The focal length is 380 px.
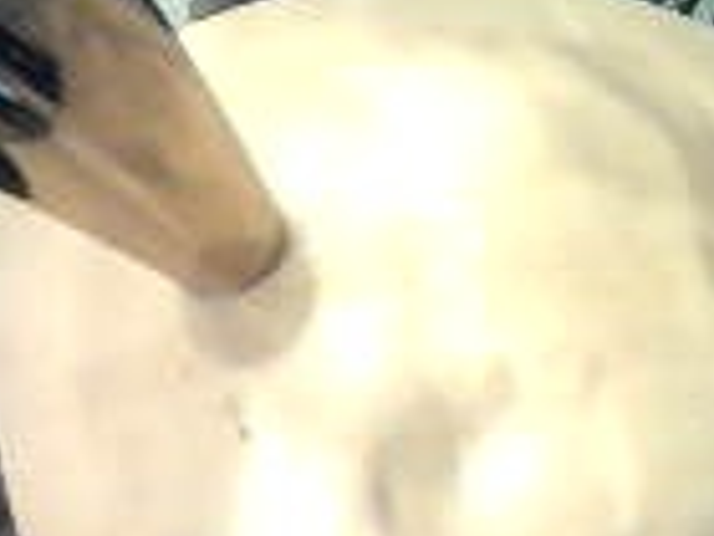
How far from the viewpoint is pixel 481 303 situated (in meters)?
0.298

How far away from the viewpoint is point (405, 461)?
0.847 feet

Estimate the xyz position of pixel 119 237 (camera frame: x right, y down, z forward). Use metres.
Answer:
(-0.122, -0.026, 0.193)

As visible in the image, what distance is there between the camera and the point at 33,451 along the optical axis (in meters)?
0.278

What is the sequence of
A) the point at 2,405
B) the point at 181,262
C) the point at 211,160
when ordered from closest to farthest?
the point at 211,160 < the point at 181,262 < the point at 2,405

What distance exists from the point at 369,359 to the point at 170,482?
19.7 centimetres

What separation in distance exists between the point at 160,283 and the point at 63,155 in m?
0.213

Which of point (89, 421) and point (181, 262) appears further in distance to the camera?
point (89, 421)

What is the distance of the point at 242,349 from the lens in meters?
0.296

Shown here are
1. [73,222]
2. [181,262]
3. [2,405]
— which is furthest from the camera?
[2,405]

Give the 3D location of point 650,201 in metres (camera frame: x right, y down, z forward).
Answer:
(0.267, -0.091, 0.329)

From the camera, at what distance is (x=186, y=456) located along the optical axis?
0.268 m

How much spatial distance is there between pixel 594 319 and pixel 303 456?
26.1 cm

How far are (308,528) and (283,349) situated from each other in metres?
0.145

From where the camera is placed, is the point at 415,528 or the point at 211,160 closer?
the point at 211,160

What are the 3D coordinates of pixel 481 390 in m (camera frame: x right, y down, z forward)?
(0.096, 0.086, 0.275)

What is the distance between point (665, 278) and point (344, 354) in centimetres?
29.3

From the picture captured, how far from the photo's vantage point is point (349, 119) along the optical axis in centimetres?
36.5

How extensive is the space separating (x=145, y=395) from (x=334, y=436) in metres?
0.169

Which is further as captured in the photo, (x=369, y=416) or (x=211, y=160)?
(x=369, y=416)

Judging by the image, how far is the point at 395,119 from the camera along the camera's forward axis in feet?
1.188

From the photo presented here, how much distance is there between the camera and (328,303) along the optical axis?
30.4 cm

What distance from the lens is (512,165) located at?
1.119ft
